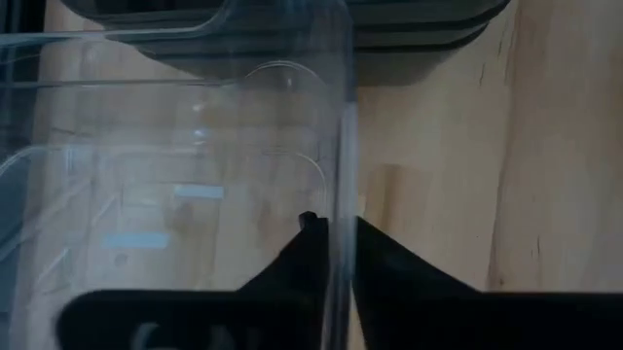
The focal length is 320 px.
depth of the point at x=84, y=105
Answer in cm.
25.9 cm

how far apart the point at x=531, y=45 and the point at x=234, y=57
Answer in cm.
20.7 cm

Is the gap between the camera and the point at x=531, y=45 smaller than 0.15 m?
nope

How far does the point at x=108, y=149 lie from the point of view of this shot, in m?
0.256 m

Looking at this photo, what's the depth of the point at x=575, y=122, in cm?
21.5 cm

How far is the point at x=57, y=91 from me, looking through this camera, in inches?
10.3 in

